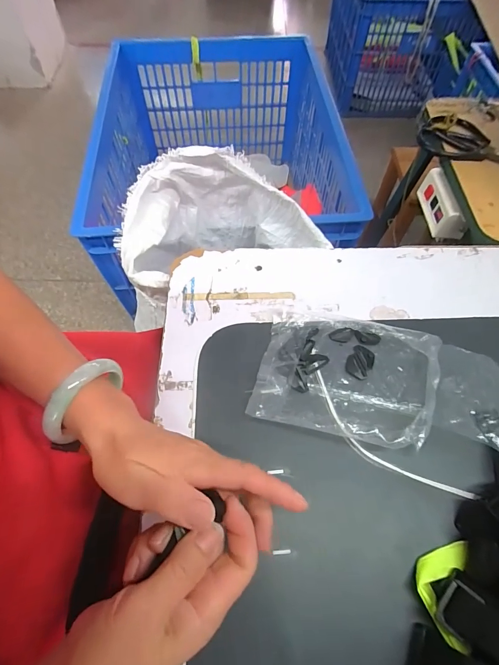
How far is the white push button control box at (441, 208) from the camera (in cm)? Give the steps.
Edge pixels: (431, 169), (456, 240)
Actual size ≈ 12.3 cm
Apparent size = √((456 − 431)² + (240 − 169)²) = 75 px
Focal length ≈ 340 px
Distance from the camera = focal length × actual size / apparent size = 340 × 12.3 / 75 = 55.8 cm
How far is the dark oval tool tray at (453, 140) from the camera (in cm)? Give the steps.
Edge pixels: (417, 138), (490, 140)
Actual size ≈ 11.8 cm
Apparent size = √((490 − 417)² + (140 − 138)²) = 73 px
Distance from the camera = focal length × actual size / apparent size = 340 × 11.8 / 73 = 55.0 cm
